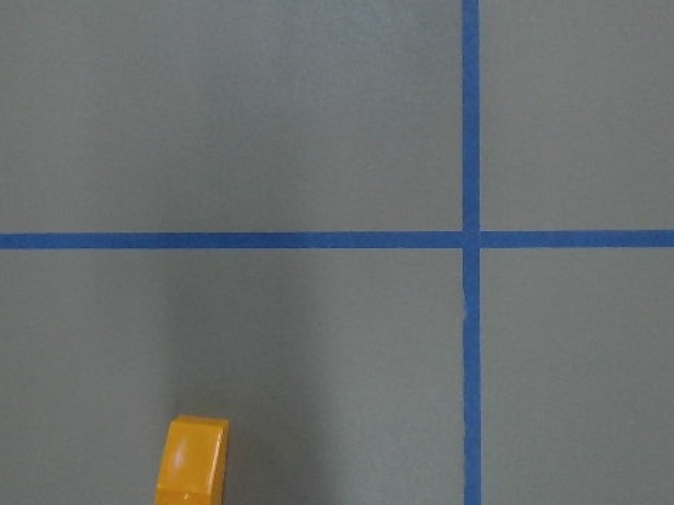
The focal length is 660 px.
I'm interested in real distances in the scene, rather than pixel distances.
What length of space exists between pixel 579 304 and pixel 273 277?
0.179 metres

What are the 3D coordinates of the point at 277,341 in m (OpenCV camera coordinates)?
(-0.036, 0.053, 0.394)

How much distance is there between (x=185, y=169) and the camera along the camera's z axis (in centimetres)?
39.7

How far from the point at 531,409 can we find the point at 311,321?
0.137 m

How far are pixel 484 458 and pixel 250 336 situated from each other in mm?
154

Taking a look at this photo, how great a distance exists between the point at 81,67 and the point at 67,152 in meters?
0.054

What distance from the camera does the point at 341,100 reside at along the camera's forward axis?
39.5cm

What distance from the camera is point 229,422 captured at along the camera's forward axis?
1.292 ft

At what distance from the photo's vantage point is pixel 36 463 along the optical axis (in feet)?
1.302

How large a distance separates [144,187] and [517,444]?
10.60 inches

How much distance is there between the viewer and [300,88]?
396 mm

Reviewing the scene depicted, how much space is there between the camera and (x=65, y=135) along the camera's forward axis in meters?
0.400

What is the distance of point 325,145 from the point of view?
0.395 m

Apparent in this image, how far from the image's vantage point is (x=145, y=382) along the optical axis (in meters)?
0.396

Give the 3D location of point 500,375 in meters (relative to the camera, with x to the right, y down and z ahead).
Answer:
(0.095, 0.071, 0.390)

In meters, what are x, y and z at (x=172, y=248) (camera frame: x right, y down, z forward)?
(-0.101, -0.002, 0.397)

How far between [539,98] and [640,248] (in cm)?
10.4

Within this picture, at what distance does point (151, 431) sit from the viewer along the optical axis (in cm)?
39.5
